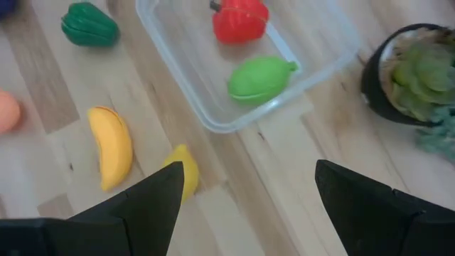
Input: If the hand sits mid-frame, which side of it, right or left, has more room to spare because of the fruit at (109, 129)?
A. left B. right
Output: B. right
Input: Reading the image from its top edge downward, does the glossy red toy pepper at (240, 17) come after the fruit at (109, 129)?
A. yes B. no
Output: B. no
Input: If x-coordinates increased from the right edge toward the left edge, would the fruit at (109, 129) have a lower x-coordinate than the glossy red toy pepper at (240, 17)?
A. yes B. no
Output: B. no
